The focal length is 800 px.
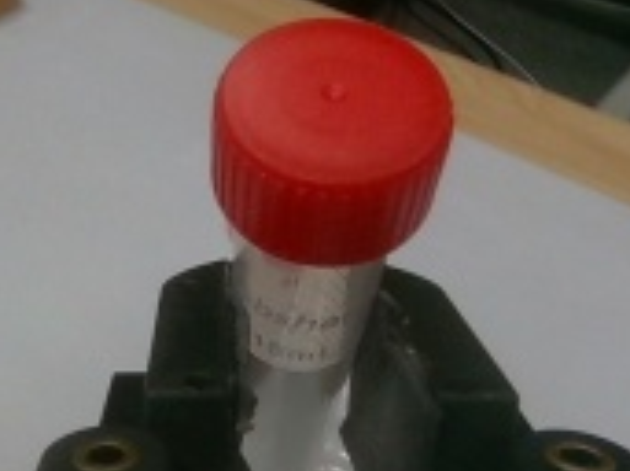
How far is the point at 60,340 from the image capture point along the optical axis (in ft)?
0.921

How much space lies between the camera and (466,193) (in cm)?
36.8

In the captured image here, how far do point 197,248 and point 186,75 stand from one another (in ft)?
0.422

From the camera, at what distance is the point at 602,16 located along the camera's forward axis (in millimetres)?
1864

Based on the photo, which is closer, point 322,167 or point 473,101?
point 322,167

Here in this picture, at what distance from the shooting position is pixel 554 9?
1.865m

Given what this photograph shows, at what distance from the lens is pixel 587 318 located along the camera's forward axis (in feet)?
1.049

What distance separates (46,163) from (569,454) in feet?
1.041

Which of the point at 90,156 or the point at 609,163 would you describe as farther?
the point at 609,163

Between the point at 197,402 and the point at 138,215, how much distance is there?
271 mm

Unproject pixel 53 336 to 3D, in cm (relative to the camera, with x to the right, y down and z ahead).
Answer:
(-9.6, 3.7, 28.2)

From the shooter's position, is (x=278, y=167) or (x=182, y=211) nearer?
(x=278, y=167)

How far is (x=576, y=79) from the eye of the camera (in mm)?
1653

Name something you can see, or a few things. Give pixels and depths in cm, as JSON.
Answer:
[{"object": "red-capped tube", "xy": [318, 244], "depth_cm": 6.6}]

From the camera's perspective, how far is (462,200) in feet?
1.192

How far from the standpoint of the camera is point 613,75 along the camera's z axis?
167.3cm

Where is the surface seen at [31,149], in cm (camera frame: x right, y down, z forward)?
(-13.1, -4.0, 35.9)

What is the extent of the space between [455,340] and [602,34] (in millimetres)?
1859
